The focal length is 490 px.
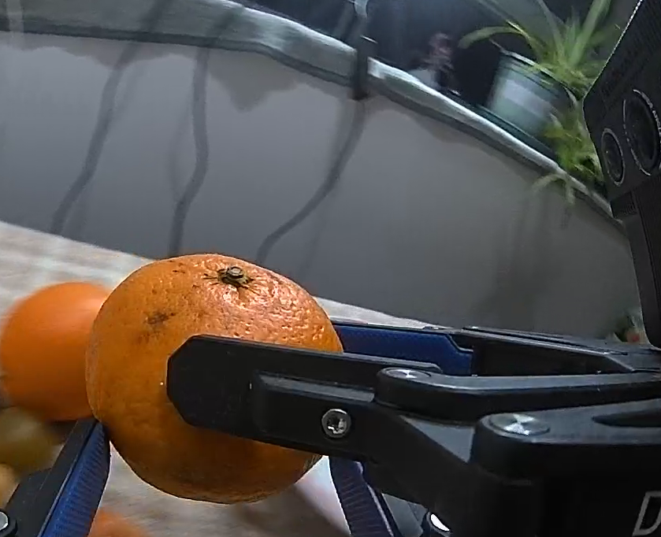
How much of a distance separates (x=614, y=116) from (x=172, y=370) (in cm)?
14.1

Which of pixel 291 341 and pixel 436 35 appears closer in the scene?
pixel 291 341

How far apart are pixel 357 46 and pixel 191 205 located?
25.6 centimetres

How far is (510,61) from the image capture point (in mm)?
661

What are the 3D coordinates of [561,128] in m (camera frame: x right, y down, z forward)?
(0.287, -0.168, 0.524)

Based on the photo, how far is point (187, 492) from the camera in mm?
107

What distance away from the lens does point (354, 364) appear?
3.19 inches

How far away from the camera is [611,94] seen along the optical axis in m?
0.121

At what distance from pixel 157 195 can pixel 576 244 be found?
64.0 centimetres

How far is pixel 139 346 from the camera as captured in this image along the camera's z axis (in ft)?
0.343

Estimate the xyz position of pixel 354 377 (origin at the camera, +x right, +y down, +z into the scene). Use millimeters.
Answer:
(4, 18, 81)

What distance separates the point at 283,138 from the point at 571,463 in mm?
499

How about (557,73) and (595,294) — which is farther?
(595,294)

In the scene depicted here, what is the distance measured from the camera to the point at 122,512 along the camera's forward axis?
0.574 feet

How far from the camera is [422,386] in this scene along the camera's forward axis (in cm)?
6.7

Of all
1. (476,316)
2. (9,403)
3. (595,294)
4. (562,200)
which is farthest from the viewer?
(595,294)

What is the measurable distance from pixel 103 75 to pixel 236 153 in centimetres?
16.6

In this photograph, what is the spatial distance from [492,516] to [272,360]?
0.051 m

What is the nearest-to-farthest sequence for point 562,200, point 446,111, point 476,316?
point 446,111
point 562,200
point 476,316

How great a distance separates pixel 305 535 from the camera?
211mm

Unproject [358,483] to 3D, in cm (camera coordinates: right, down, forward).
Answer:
(0.7, 4.4, 9.4)

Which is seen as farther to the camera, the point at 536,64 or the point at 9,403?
the point at 536,64

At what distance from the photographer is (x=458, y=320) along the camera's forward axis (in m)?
0.747
